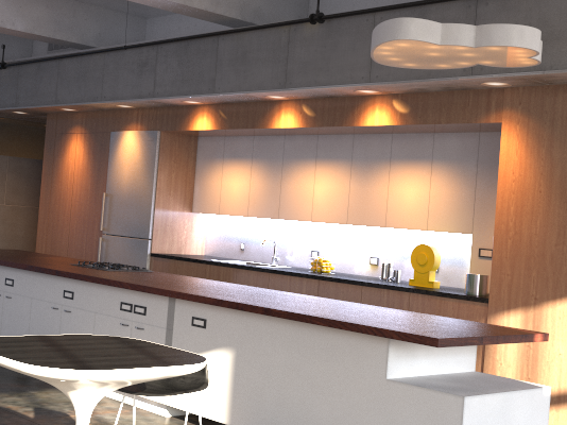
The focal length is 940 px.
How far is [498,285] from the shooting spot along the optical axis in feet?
24.3

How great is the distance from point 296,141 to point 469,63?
151 inches

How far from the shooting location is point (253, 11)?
30.7ft

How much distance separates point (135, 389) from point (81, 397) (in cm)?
63

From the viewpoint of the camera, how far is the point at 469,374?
234 inches

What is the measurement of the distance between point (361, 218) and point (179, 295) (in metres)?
2.96

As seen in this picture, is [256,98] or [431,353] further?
[256,98]

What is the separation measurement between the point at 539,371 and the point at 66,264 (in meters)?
4.35

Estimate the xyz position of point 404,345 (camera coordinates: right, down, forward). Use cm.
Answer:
(71, 79, 558)

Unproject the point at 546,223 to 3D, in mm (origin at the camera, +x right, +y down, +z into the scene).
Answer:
(1976, 83, 7158)

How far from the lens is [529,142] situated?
730 cm

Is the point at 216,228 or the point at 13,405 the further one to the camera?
the point at 216,228

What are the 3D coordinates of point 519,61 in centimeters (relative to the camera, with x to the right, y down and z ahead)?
(150, -96, 602)

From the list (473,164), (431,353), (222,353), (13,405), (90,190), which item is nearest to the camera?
(431,353)

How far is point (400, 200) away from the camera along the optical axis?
885cm

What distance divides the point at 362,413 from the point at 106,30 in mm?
7360

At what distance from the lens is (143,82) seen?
399 inches

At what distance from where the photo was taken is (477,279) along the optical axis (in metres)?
7.74

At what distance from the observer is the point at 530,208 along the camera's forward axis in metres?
7.26

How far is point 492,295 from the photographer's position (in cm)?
745

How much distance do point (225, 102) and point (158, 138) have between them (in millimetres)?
1218

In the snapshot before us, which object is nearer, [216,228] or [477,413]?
[477,413]

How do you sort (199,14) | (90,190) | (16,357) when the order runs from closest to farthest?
(16,357)
(199,14)
(90,190)
